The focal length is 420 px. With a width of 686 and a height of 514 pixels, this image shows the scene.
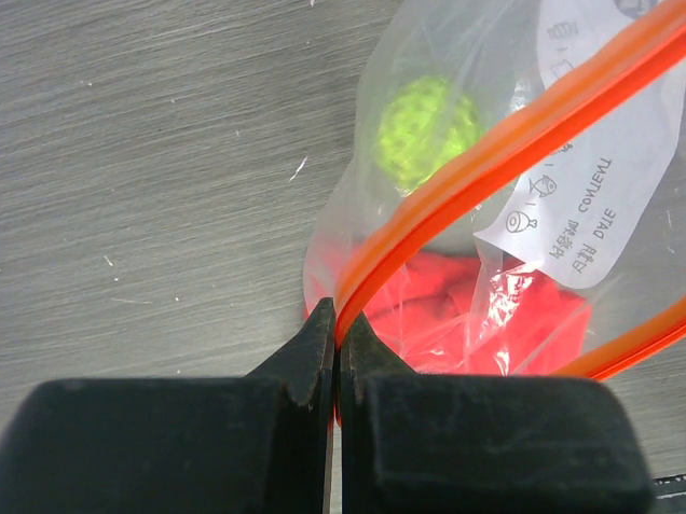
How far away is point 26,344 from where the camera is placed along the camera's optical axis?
39.2 centimetres

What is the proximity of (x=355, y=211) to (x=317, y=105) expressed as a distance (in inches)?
3.54

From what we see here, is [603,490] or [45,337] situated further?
[45,337]

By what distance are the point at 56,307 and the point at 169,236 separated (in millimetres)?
131

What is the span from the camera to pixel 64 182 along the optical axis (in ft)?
1.15

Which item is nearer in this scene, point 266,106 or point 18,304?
point 266,106

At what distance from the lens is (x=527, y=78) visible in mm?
324

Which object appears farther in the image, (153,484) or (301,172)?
(301,172)

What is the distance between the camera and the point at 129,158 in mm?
346

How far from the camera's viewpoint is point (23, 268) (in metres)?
0.37

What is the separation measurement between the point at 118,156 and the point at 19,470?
36.7 cm

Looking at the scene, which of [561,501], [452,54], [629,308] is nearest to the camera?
[561,501]

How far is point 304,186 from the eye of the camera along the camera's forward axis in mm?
349

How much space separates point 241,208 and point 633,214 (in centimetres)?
32.9

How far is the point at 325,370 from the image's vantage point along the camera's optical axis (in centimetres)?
8.6

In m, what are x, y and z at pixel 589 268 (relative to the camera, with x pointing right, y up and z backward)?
(0.213, -0.010, -0.363)

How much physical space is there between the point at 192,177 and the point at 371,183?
5.81 inches

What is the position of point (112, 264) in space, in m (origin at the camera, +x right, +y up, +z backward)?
(-0.203, -0.007, -0.370)

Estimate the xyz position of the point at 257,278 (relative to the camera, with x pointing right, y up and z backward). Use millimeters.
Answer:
(-75, -19, -371)

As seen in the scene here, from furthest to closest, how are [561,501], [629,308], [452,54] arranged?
[629,308], [452,54], [561,501]

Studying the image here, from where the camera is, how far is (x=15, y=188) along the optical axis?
0.35m

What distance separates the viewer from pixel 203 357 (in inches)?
15.46

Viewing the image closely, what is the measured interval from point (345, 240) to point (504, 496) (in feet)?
1.10
